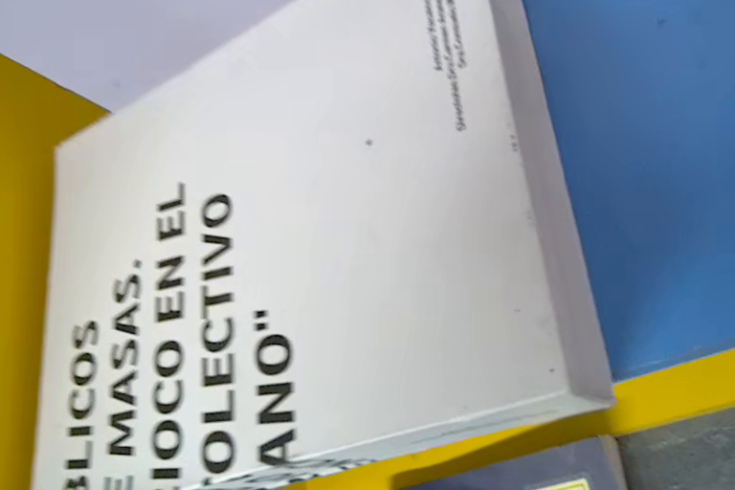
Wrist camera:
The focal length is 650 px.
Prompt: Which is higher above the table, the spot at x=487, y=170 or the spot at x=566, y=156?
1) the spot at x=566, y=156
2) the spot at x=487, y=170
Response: 2) the spot at x=487, y=170

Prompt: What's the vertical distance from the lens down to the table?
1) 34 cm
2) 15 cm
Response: 1) 34 cm

